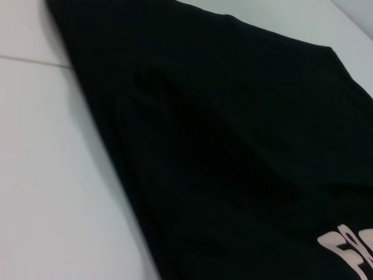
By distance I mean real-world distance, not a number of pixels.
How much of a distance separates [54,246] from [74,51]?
7.29 inches

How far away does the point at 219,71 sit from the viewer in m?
0.418

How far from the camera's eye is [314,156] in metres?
0.393

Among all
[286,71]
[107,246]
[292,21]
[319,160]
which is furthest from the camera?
[292,21]

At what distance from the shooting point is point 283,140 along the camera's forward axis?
15.20 inches

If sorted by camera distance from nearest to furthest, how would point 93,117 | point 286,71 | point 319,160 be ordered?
point 93,117 < point 319,160 < point 286,71

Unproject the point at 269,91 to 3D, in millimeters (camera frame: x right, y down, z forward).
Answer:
(109, -63, 446)

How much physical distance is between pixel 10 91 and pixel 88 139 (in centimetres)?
6.6

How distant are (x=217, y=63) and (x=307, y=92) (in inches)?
5.87

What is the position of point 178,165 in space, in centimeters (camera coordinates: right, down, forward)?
(-0.3, 1.9, 28.8)

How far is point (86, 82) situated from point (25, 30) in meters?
0.074

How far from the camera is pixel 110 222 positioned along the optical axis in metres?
0.226

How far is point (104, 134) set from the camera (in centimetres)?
27.3

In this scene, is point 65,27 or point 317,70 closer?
point 65,27

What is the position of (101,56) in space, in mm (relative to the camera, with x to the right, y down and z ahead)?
(-73, -77, 324)

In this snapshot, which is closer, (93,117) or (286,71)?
(93,117)

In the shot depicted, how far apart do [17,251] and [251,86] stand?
0.323 metres

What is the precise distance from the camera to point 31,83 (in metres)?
0.276

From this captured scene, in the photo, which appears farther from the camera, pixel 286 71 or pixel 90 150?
pixel 286 71

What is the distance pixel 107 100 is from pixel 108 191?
0.284 feet

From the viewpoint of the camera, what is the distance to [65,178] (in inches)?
9.14

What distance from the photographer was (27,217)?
20.4cm

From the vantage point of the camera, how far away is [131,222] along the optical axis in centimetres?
23.3
